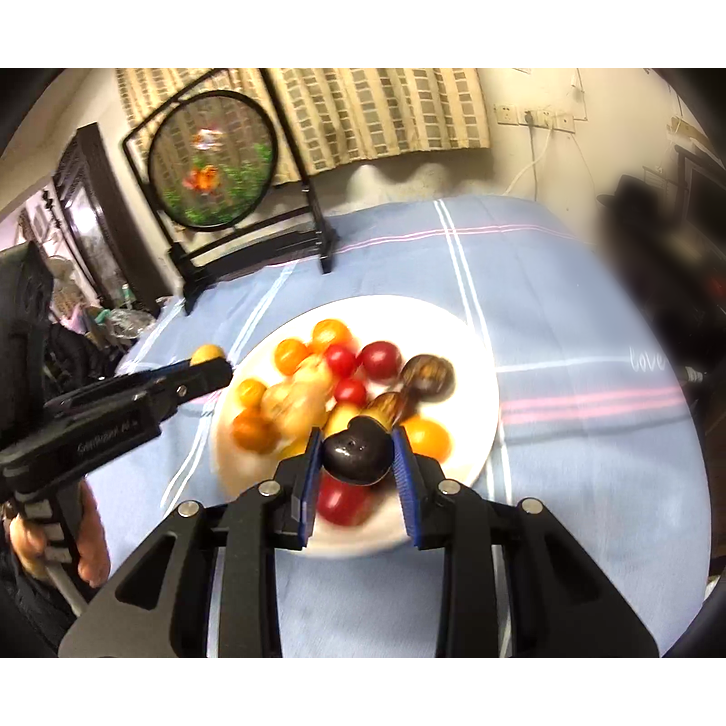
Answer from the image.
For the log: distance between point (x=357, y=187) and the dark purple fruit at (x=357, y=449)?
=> roughly 43.6 inches
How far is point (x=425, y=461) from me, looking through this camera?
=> roughly 3.7 inches
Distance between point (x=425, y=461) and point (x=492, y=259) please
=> roughly 13.3 inches
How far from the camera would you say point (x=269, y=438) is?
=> roughly 9.1 inches
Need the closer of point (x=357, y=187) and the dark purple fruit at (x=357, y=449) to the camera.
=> the dark purple fruit at (x=357, y=449)
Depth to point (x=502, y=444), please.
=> roughly 7.4 inches
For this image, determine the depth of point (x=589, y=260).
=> roughly 11.4 inches
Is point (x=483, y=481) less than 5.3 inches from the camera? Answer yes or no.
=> no
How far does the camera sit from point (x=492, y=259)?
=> roughly 13.1 inches
